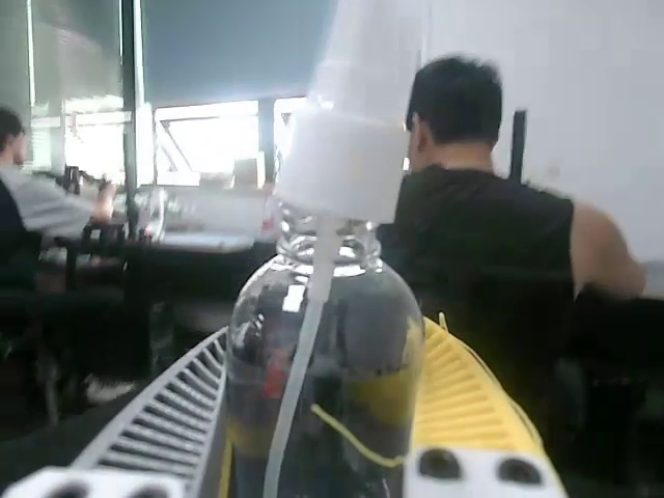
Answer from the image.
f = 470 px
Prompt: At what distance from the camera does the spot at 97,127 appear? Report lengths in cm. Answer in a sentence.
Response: Looking through the camera, the spot at 97,127 is about 308.0 cm away.

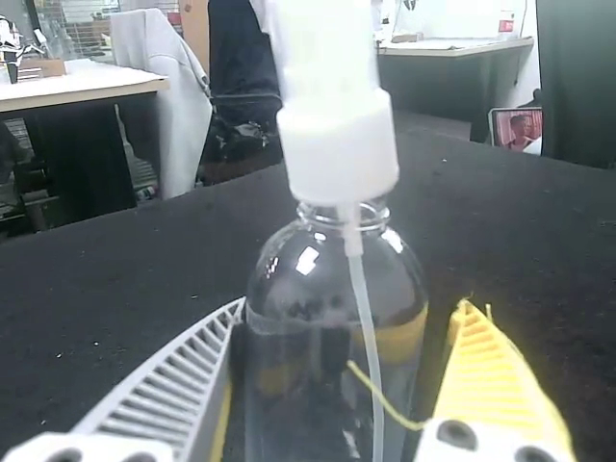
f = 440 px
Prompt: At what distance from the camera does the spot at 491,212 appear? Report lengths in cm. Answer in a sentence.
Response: Looking through the camera, the spot at 491,212 is about 34.5 cm away.

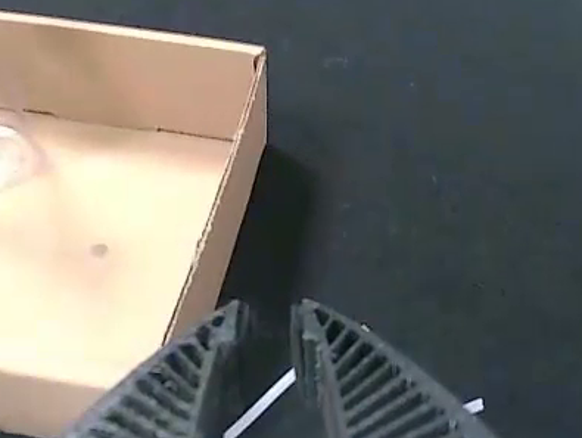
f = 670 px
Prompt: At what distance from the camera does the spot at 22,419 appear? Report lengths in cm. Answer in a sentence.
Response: Looking through the camera, the spot at 22,419 is about 20.4 cm away.

